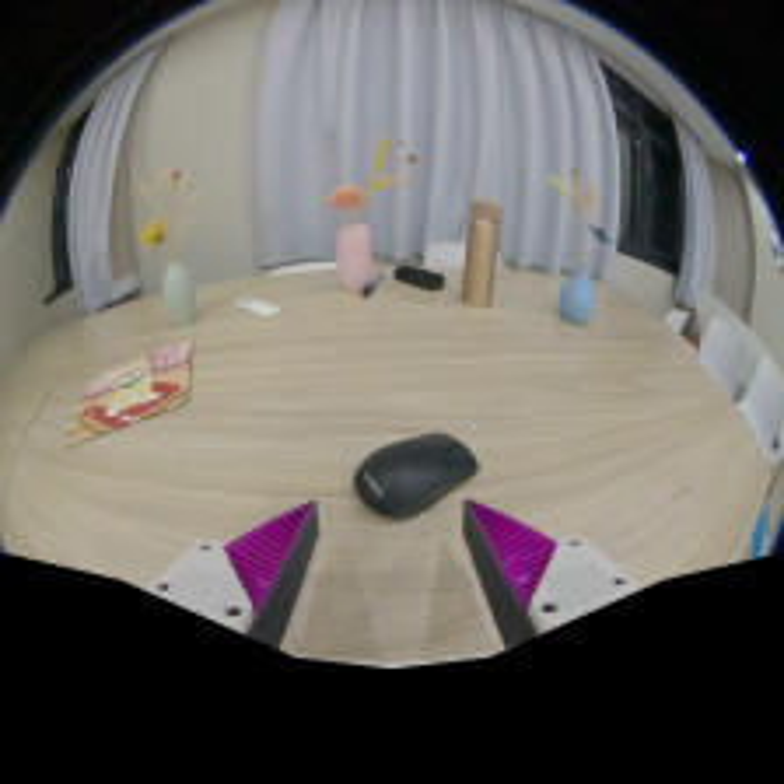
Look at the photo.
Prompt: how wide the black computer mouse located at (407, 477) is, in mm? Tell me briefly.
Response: Close to 54 millimeters.

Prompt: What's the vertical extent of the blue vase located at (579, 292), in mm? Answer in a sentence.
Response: I'd say 108 millimeters.

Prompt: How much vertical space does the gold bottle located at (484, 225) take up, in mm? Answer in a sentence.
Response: I'd say 201 millimeters.

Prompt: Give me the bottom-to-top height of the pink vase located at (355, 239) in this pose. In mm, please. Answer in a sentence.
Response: Its top is 142 millimeters up.

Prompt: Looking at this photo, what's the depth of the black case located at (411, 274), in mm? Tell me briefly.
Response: Looks like 671 millimeters.

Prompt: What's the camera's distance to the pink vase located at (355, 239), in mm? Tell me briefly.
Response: Depth: 561 millimeters.

